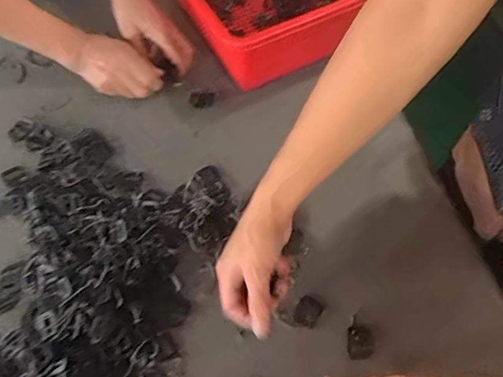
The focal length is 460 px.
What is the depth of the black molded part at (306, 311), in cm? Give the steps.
Endpoints: (313, 295), (300, 327)
True size: about 3.8 cm
Size in pixels = sqrt((313 - 300)^2 + (327 - 295)^2) = 35 px
Depth = focal length * true size / size in pixels = 460 * 3.8 / 35 = 49.9 cm
